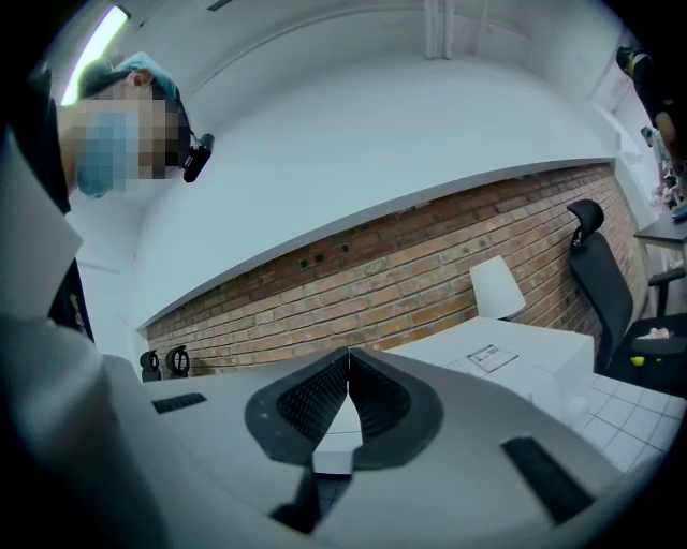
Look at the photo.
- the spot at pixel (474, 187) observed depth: 57.1 cm
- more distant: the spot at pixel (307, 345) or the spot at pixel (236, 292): The spot at pixel (236, 292)
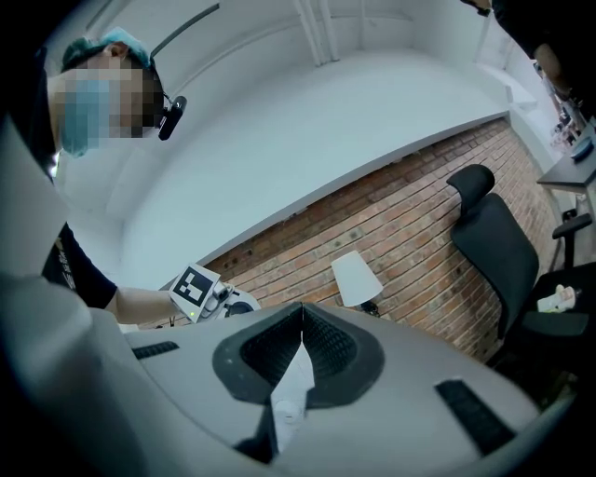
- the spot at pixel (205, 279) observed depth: 21.0 cm
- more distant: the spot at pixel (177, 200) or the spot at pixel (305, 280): The spot at pixel (177, 200)
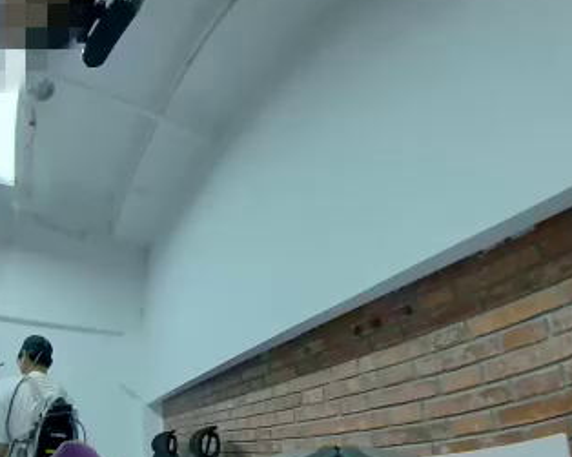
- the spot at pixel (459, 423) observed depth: 46.7 cm
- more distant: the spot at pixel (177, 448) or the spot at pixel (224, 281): The spot at pixel (177, 448)
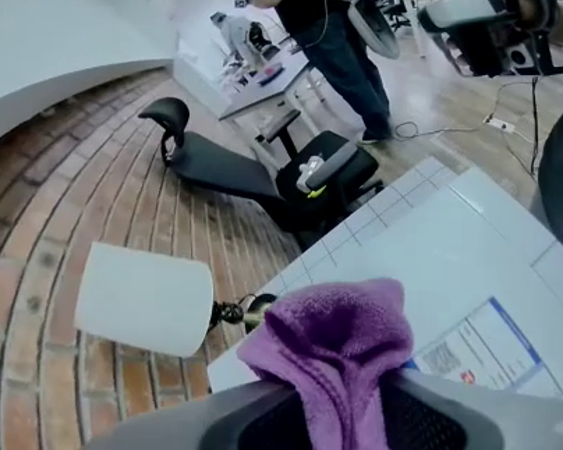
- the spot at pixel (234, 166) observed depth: 95.7 cm
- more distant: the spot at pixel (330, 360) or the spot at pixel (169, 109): The spot at pixel (169, 109)
